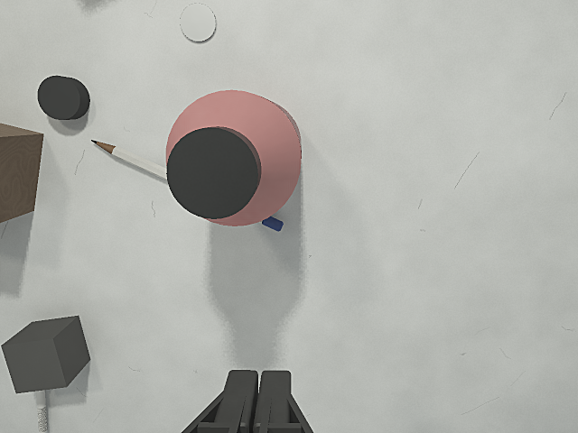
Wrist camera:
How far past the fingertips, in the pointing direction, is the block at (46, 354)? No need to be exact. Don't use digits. sixteen centimetres
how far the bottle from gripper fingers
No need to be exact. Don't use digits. seven centimetres
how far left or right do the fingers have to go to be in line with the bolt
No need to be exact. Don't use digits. eighteen centimetres to the left
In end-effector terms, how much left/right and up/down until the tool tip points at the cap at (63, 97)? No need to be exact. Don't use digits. thirteen centimetres to the left / nine centimetres up
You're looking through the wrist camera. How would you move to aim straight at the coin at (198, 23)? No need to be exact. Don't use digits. five centimetres to the left / fourteen centimetres up
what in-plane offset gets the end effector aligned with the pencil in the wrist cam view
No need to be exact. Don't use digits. eight centimetres to the left / five centimetres up
